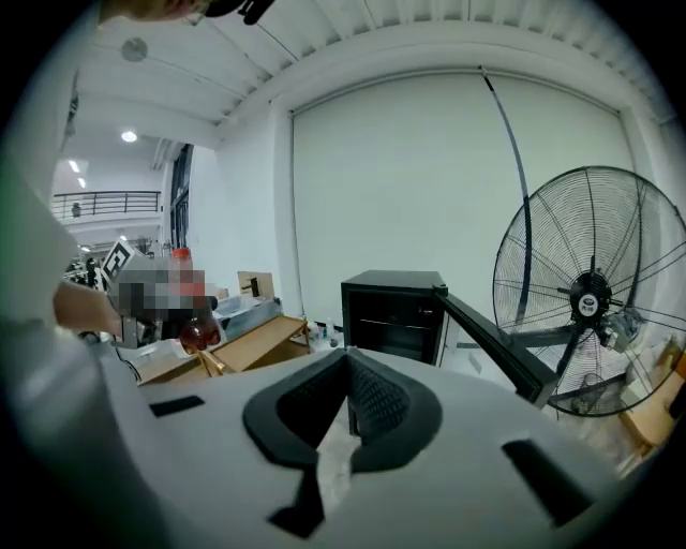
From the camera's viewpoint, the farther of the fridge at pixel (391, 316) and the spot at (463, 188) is the spot at (463, 188).
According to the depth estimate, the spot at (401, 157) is 0.958 meters from the camera.
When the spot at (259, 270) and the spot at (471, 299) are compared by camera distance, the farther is the spot at (259, 270).
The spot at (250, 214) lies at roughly 1.387 meters from the camera.
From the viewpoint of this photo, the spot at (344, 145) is 1.110 meters away.
